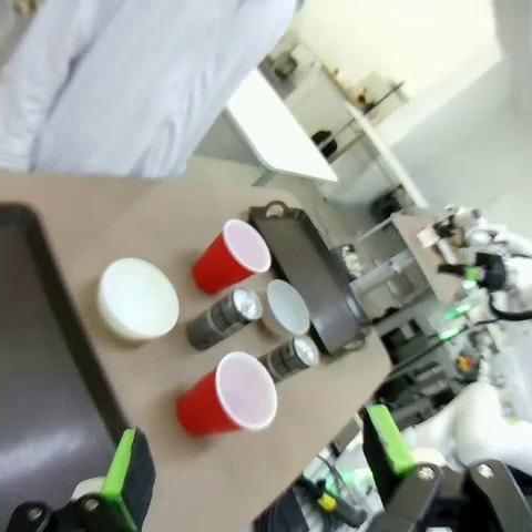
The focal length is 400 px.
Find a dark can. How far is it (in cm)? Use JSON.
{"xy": [237, 309], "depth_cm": 52.9}
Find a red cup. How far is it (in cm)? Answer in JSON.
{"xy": [237, 255], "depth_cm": 60.6}
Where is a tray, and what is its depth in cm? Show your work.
Location: (302, 259)
Edges: (271, 203), (352, 349)
Apparent size = sqrt((352 - 271)**2 + (349 - 203)**2) = 167 px
Physical size ~ 41.6 cm
Depth = focal length * physical size / apparent size = 400 * 41.6 / 167 = 99.6 cm
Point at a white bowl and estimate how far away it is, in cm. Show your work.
Location: (136, 298)
Edges: (106, 270), (167, 331)
Apparent size = sqrt((167 - 106)**2 + (331 - 270)**2) = 86 px
Physical size ~ 10.9 cm
Depth = focal length * physical size / apparent size = 400 * 10.9 / 86 = 50.7 cm
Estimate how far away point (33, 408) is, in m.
0.371
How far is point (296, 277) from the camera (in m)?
0.915
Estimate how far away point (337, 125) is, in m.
4.141
